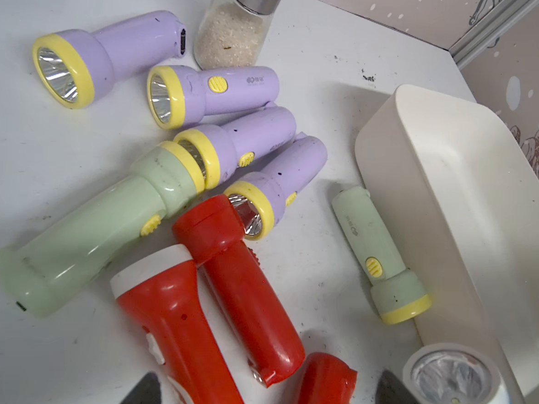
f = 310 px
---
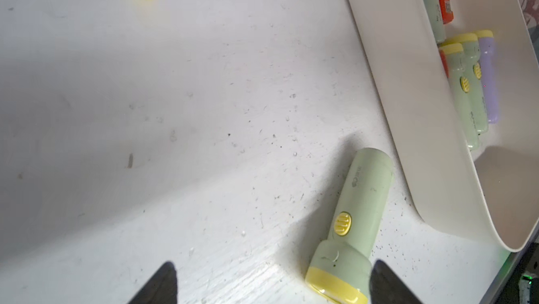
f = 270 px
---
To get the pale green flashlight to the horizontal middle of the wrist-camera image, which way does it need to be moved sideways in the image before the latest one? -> Left
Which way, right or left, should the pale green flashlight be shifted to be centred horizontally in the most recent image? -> Left
